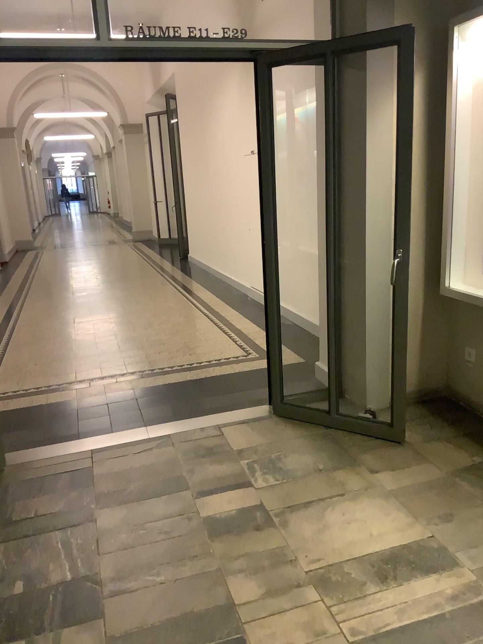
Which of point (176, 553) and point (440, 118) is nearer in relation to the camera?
point (176, 553)

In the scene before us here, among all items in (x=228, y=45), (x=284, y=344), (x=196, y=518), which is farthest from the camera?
(x=284, y=344)

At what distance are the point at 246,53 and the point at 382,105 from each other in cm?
79

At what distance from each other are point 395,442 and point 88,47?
8.72ft

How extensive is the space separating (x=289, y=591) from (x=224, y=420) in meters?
1.48

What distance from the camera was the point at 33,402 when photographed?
3814 millimetres

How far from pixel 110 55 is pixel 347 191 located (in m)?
1.48

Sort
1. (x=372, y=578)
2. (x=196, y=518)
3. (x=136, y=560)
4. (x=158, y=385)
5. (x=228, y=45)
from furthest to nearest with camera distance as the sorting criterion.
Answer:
1. (x=158, y=385)
2. (x=228, y=45)
3. (x=196, y=518)
4. (x=136, y=560)
5. (x=372, y=578)

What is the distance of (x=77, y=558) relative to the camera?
2.19m

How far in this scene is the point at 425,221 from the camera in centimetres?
326

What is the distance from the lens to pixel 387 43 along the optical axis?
2.63 meters

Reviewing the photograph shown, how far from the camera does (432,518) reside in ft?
7.62

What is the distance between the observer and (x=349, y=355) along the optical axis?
337cm

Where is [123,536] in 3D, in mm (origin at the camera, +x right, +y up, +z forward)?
(-505, -953, 2309)

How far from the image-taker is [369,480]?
2.63 metres

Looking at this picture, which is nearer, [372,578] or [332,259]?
[372,578]

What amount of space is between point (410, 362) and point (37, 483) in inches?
81.4

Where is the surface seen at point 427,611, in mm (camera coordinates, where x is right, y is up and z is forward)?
(648, -1026, 1854)

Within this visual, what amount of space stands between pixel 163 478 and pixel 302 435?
86cm

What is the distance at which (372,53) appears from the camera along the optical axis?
287cm

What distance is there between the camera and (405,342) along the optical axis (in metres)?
2.84

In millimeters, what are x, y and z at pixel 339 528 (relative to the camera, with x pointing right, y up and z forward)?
(425, -914, 2293)

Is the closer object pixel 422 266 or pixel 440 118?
pixel 440 118
